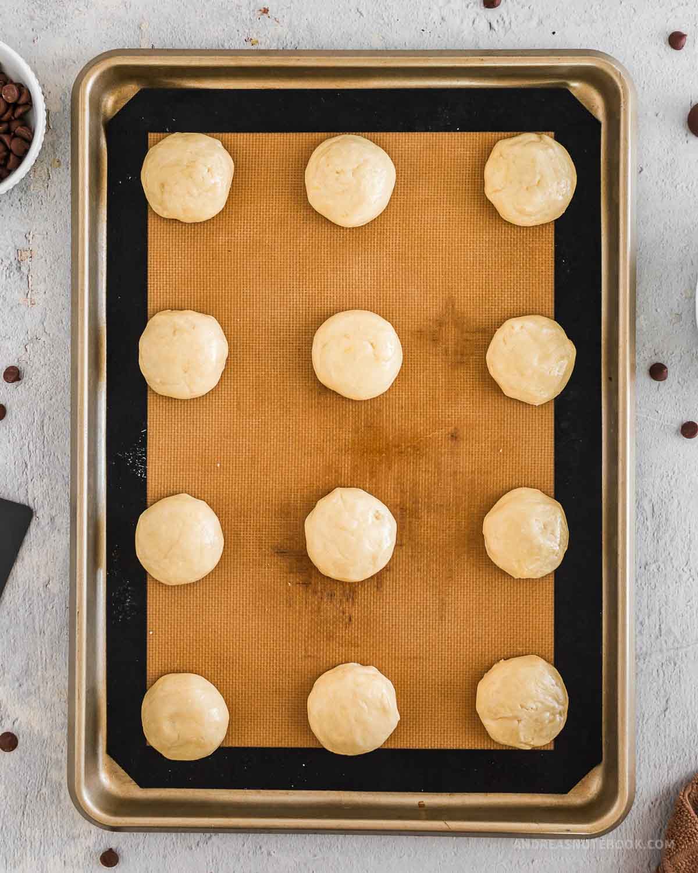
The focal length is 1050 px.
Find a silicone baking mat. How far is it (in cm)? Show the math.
Pixel: (359, 443)
Edge pixels: (353, 783), (374, 92)
Size in pixels = sqrt((374 - 353)**2 + (783 - 92)**2) = 691 px
Actual size ~ 40.9 cm
Depth = focal length * actual size / size in pixels = 1050 * 40.9 / 691 = 62.1 cm
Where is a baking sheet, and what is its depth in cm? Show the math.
Pixel: (123, 447)
Edge pixels: (319, 56), (361, 826)
Size in pixels = sqrt((361 - 319)**2 + (826 - 56)**2) = 771 px
Actual size ~ 45.2 cm
Depth = focal length * actual size / size in pixels = 1050 * 45.2 / 771 = 61.6 cm
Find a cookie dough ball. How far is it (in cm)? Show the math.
Pixel: (350, 534)
Edge pixels: (350, 488), (350, 581)
Size in pixels = 581 - 488 = 93 px
Actual size ~ 5.4 cm
Depth = focal length * actual size / size in pixels = 1050 * 5.4 / 93 = 61.0 cm
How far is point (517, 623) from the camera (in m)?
0.621
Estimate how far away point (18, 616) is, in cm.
63.8
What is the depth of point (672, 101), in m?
0.630
